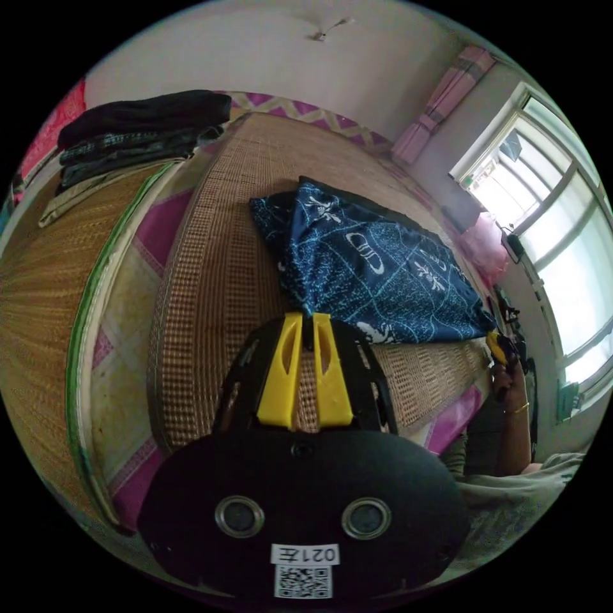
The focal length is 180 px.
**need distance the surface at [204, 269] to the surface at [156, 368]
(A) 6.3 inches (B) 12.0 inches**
(A)

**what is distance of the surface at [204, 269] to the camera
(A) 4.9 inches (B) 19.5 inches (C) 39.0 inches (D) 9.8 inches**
(D)

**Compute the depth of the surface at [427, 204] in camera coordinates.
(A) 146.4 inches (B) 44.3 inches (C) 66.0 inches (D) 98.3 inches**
(B)

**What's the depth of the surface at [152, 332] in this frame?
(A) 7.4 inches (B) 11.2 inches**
(A)

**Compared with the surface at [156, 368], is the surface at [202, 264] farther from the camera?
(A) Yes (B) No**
(A)

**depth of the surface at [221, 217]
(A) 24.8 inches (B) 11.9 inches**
(B)

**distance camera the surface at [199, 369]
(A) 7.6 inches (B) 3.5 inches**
(A)

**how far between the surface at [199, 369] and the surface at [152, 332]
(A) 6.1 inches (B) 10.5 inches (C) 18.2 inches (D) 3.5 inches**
(D)

